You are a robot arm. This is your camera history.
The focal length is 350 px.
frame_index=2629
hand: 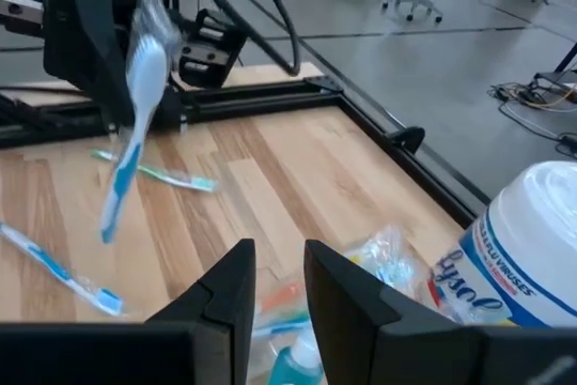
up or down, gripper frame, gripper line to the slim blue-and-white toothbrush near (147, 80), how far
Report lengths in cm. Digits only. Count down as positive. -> -4.8
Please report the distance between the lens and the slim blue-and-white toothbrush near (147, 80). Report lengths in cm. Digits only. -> 16.7
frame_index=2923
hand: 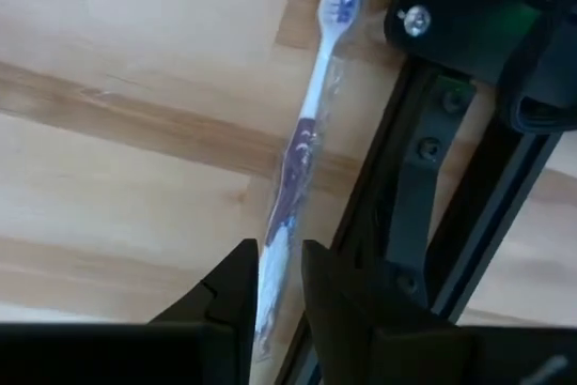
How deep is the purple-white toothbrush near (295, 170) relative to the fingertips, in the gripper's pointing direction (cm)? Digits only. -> 5.4
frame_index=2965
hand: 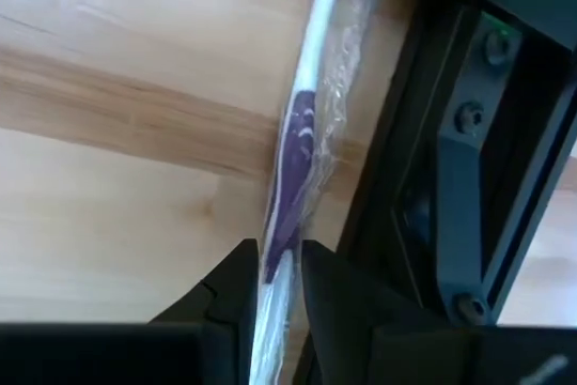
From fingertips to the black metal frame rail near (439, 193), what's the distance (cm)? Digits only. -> 4.9
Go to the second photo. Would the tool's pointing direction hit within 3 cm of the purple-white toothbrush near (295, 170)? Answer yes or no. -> Yes
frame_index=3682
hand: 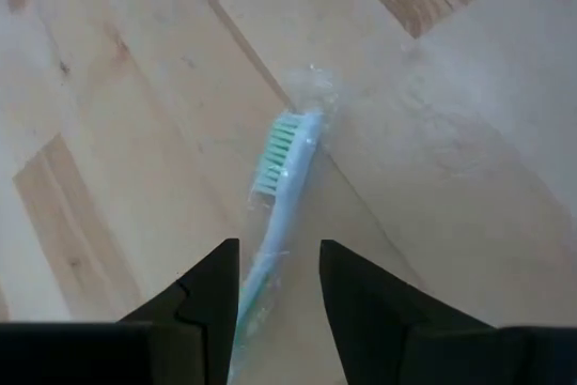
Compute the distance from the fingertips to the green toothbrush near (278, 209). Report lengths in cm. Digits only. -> 1.8
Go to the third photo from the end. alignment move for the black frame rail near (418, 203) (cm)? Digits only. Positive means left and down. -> [-5.9, -0.3]
